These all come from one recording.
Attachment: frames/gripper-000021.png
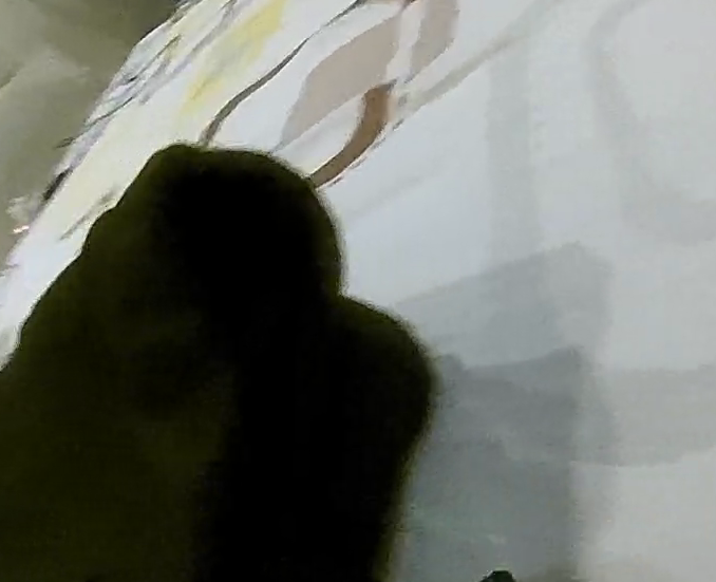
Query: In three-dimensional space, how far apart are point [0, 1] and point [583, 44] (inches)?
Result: 70.7
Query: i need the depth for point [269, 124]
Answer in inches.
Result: 18.0
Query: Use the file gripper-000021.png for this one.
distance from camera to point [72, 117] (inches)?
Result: 56.7
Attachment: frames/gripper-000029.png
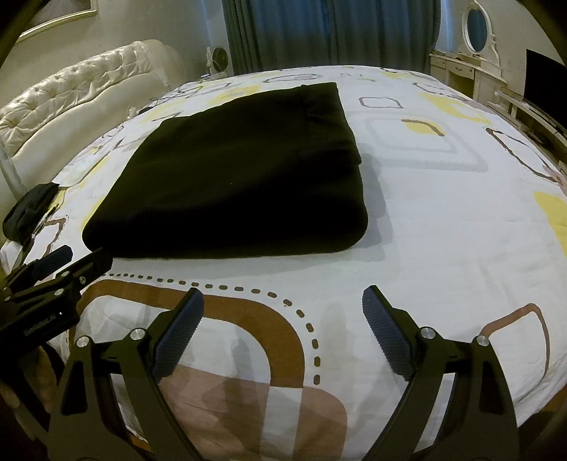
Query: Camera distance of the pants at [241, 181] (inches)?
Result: 5.8
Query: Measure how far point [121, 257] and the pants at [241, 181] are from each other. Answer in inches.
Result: 6.3
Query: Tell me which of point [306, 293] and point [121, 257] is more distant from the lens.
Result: point [121, 257]
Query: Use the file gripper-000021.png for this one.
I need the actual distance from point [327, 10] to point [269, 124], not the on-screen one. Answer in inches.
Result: 6.7
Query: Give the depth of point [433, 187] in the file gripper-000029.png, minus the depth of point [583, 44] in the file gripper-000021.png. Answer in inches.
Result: -1.5
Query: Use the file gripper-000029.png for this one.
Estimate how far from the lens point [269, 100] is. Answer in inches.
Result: 8.5
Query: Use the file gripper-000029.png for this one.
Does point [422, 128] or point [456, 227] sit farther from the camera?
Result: point [422, 128]
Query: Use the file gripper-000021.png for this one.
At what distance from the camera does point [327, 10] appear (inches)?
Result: 21.8
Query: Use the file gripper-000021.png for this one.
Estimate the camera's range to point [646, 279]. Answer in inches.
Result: 6.2
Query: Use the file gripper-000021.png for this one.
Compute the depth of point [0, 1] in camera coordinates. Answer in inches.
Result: 58.8
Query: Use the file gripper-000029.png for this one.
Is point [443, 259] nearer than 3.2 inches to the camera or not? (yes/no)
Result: no
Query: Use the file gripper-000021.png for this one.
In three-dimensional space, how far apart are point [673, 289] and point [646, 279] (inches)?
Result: 0.4
